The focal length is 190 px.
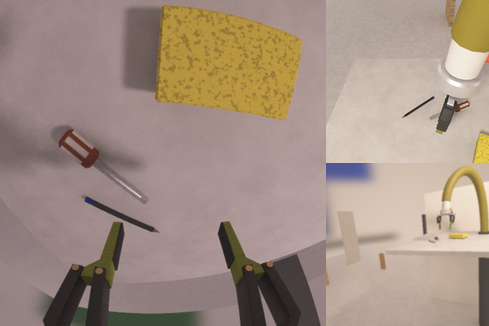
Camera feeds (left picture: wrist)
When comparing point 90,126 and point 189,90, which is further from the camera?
point 90,126

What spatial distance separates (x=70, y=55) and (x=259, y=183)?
9.88 inches

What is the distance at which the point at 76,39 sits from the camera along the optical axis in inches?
5.21

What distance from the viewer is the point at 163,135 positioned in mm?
184

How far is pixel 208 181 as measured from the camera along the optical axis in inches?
8.39

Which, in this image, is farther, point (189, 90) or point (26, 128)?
point (26, 128)

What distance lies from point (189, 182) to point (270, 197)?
119mm

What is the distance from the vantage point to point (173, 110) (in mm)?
170

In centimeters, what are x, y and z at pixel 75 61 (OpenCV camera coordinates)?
(-8.0, -9.4, 14.4)

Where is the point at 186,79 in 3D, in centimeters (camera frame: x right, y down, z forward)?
(1.6, -5.8, 12.3)

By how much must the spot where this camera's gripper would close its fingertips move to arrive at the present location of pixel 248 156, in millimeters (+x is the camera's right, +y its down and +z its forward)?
(86, -58, 56)

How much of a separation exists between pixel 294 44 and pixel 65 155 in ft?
0.821

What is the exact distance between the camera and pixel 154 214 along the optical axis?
0.804ft

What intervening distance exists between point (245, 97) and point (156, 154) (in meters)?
0.105

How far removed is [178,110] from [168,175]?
0.075 metres

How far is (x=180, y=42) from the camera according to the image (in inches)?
4.28

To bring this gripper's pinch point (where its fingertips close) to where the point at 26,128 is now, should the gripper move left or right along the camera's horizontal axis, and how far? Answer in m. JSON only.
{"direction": "left", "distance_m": 0.169}

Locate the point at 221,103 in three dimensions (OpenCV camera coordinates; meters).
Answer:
(0.043, -0.044, 0.131)

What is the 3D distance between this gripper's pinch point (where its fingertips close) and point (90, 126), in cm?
12.6

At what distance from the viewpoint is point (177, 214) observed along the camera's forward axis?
0.801ft

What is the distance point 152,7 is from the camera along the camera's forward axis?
0.391 feet

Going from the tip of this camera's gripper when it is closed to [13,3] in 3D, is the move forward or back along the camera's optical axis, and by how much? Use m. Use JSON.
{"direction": "back", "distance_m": 0.038}

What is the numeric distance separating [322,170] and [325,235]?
22.9 centimetres

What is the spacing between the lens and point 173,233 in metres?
0.268
